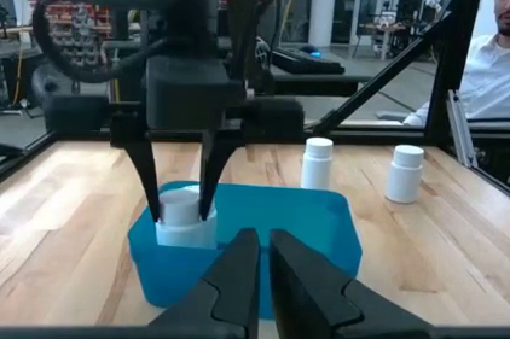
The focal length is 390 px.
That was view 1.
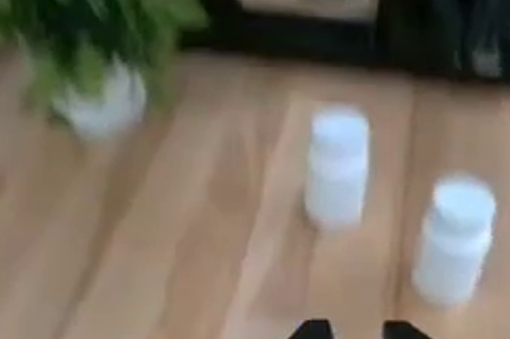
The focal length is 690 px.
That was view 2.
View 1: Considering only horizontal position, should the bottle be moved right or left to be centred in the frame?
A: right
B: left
B
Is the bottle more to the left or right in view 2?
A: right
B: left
A
